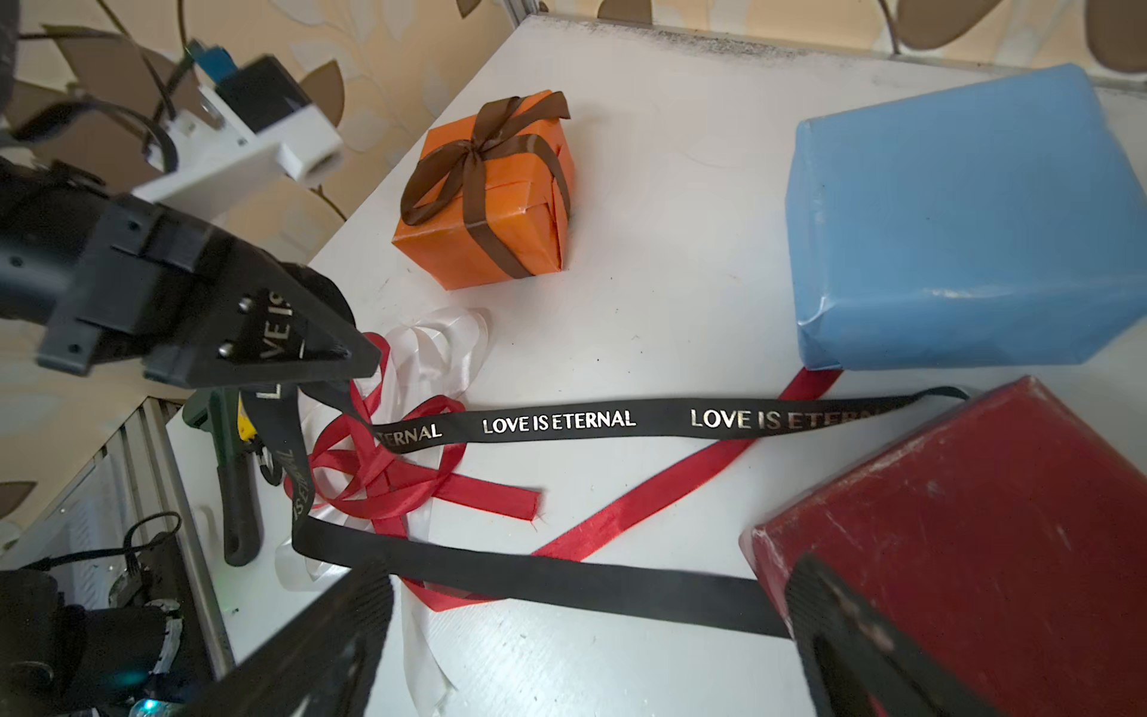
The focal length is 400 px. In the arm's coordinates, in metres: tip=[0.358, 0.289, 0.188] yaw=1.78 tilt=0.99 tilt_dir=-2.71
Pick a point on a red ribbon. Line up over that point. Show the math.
Red ribbon: at (412, 484)
Where the gripper would land: (680, 580)
Error right in the picture ≈ -0.211 m
Error up in the picture ≈ 0.064 m
Picture right, in the arm's axes = (cos(yaw), sin(yaw)) = (cos(1.78), sin(1.78)) = (-0.208, 0.978)
Picture up, in the arm's axes = (-sin(yaw), cos(yaw)) = (-0.978, -0.208)
Move = error right × picture right + error up × picture up = -0.211 × (-0.208, 0.978) + 0.064 × (-0.978, -0.208) = (-0.019, -0.220) m
New position = tip + move = (0.358, 0.289) + (-0.019, -0.220) = (0.339, 0.069) m
Length of the move = √((-0.019)² + (-0.220)²) = 0.221 m
Lined up before the move (within 0.02 m)? 0.221 ≥ 0.02, so no
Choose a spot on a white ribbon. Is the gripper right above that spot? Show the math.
White ribbon: at (439, 349)
Where the gripper would land: (680, 580)
Error right in the picture ≈ -0.205 m
Error up in the picture ≈ 0.180 m
Picture right, in the arm's axes = (cos(yaw), sin(yaw)) = (cos(1.78), sin(1.78)) = (-0.208, 0.978)
Picture up, in the arm's axes = (-sin(yaw), cos(yaw)) = (-0.978, -0.208)
Move = error right × picture right + error up × picture up = -0.205 × (-0.208, 0.978) + 0.180 × (-0.978, -0.208) = (-0.133, -0.238) m
New position = tip + move = (0.358, 0.289) + (-0.133, -0.238) = (0.225, 0.051) m
Length of the move = √((-0.133)² + (-0.238)²) = 0.273 m
Lined up (within 0.02 m)? 0.273 ≥ 0.02, so no
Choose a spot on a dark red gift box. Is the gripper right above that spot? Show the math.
Dark red gift box: at (986, 529)
Where the gripper would land: (680, 580)
Error right in the picture ≈ 0.125 m
Error up in the picture ≈ 0.016 m
Picture right, in the arm's axes = (cos(yaw), sin(yaw)) = (cos(1.78), sin(1.78)) = (-0.208, 0.978)
Picture up, in the arm's axes = (-sin(yaw), cos(yaw)) = (-0.978, -0.208)
Move = error right × picture right + error up × picture up = 0.125 × (-0.208, 0.978) + 0.016 × (-0.978, -0.208) = (-0.042, 0.119) m
New position = tip + move = (0.358, 0.289) + (-0.042, 0.119) = (0.316, 0.408) m
Length of the move = √((-0.042)² + 0.119²) = 0.126 m
Lined up (within 0.02 m)? 0.126 ≥ 0.02, so no
